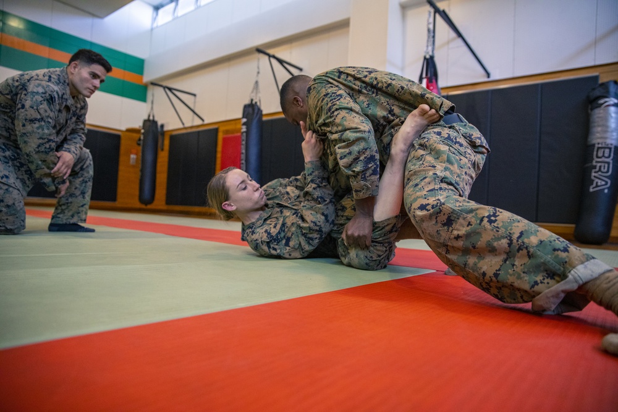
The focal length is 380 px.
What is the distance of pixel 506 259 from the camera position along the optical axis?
1.02 meters

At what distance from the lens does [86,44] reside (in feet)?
30.5

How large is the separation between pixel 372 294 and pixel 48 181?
2618 millimetres

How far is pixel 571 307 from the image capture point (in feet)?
3.44

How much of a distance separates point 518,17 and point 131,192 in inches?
353

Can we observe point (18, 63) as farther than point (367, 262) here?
Yes

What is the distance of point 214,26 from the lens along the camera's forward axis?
28.1ft

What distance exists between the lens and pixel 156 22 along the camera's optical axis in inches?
408

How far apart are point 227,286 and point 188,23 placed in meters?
9.53

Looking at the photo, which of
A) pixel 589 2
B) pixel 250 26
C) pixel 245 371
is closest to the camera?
pixel 245 371

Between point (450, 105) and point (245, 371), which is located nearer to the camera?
point (245, 371)

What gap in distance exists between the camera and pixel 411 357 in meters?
0.75

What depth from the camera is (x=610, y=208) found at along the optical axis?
12.5 feet

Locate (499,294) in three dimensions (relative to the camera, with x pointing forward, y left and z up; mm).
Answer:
(1099, -545, -253)

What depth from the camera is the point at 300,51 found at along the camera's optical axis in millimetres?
6992

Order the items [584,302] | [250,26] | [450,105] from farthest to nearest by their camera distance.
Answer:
[250,26]
[450,105]
[584,302]

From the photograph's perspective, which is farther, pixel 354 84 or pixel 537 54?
pixel 537 54

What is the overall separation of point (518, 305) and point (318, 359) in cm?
82

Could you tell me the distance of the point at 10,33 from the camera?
27.7 feet

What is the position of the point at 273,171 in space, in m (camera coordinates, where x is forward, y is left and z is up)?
(6.87, 0.64, 0.62)

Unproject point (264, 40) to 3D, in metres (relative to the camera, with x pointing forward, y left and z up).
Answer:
(7.34, 0.86, 3.17)

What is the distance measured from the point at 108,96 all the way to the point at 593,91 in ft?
32.6

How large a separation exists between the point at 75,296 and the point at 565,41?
5445mm
